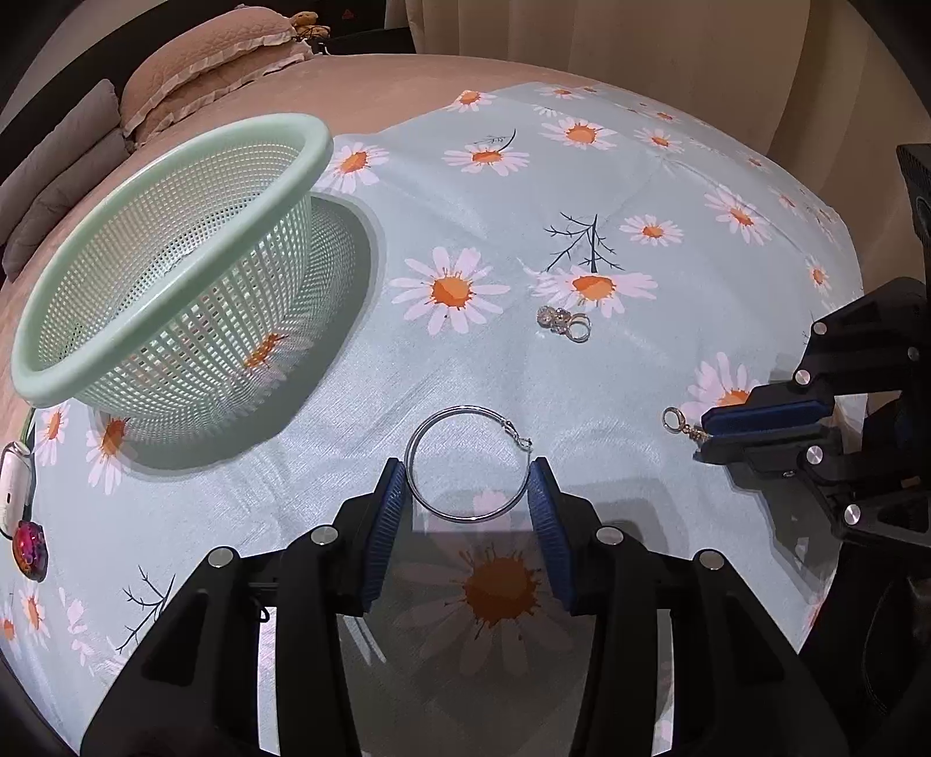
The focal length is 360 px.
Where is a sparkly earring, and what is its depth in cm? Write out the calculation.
Location: (561, 323)
Endpoints: (536, 317), (590, 331)
Size in the image = sqrt((590 - 536)^2 + (331 - 317)^2) = 56 px
True size: about 2.6 cm
Depth = focal length * true size / size in the image = 360 * 2.6 / 56 = 16.7 cm
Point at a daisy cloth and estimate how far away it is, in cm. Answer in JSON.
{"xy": [524, 205], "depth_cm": 20.5}
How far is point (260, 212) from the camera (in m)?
0.089
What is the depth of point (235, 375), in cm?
14.5
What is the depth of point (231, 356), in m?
0.130
